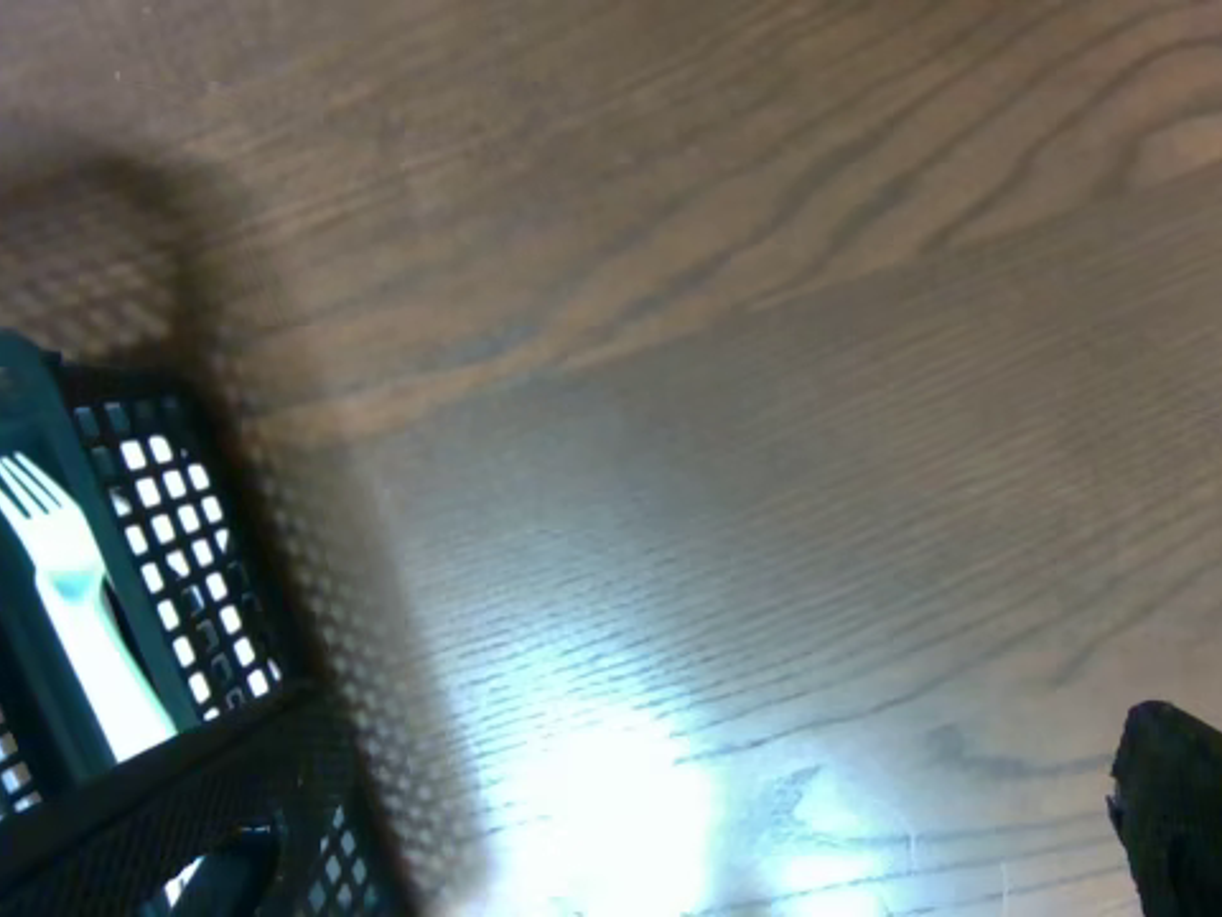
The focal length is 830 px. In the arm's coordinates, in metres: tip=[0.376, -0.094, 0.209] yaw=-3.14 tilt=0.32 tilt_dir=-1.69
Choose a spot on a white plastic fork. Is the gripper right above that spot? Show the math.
White plastic fork: pixel (44, 513)
Spot straight below the gripper: (701, 479)
Error right in the image ≈ -0.236 m
Error up in the image ≈ -0.011 m
Image right, in the arm's axes = (cos(yaw), sin(yaw)) = (cos(-3.14), sin(-3.14)) = (-1.000, -0.002)
Image up, in the arm's axes = (-sin(yaw), cos(yaw)) = (0.002, -1.000)
Move = error right × image right + error up × image up = -0.236 × (-1.000, -0.002) + (-0.011) × (0.002, -1.000) = (0.236, 0.011) m
Goal = tip + move = (0.376, -0.094) + (0.236, 0.011) = (0.612, -0.083) m
Distance to move = √(0.236² + 0.011²) = 0.236 m
Lined up (within 0.02 m)? 0.236 ≥ 0.02, so no
